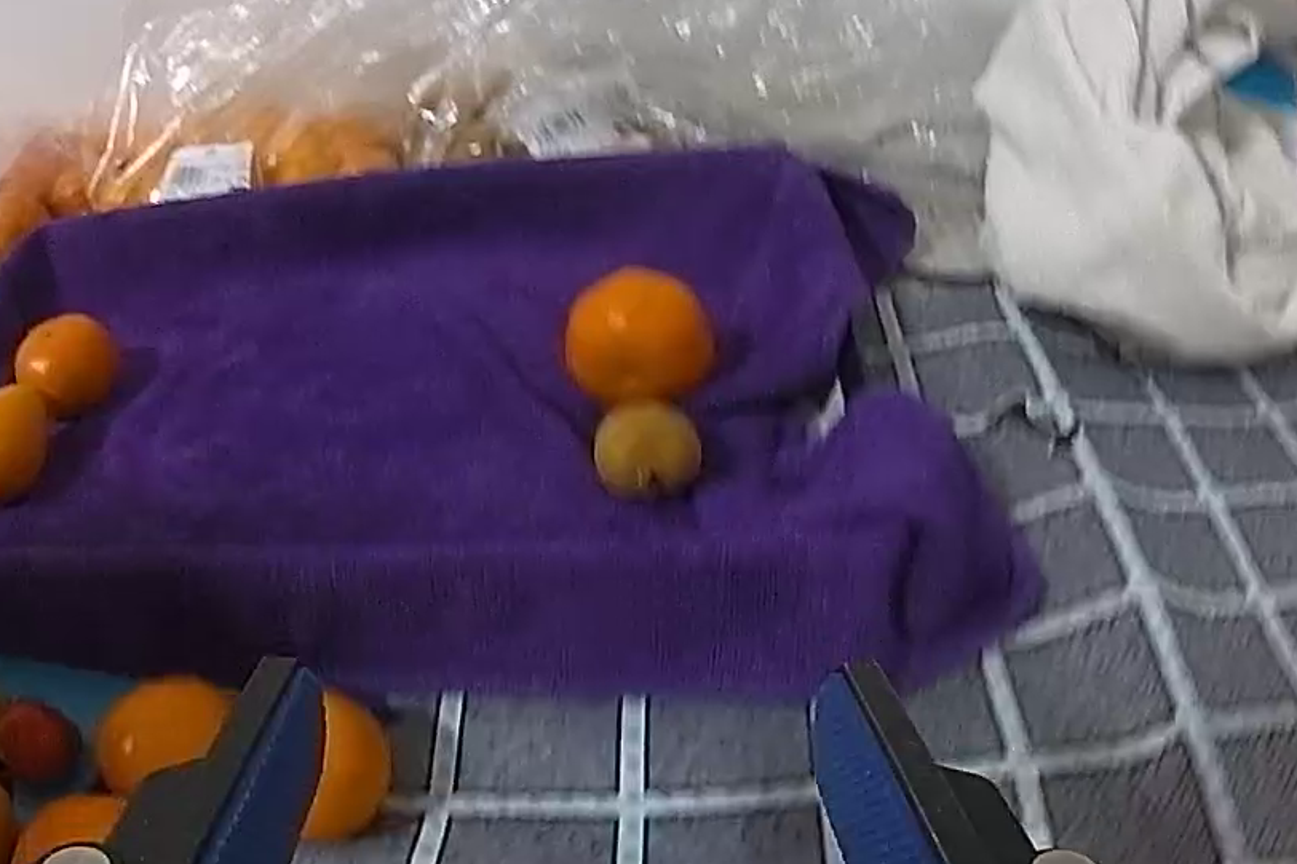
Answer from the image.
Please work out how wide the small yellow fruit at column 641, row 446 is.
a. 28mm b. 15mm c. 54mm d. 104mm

a. 28mm

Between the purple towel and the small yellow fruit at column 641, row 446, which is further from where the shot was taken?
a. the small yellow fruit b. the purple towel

b. the purple towel

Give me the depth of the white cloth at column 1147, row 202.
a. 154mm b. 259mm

b. 259mm

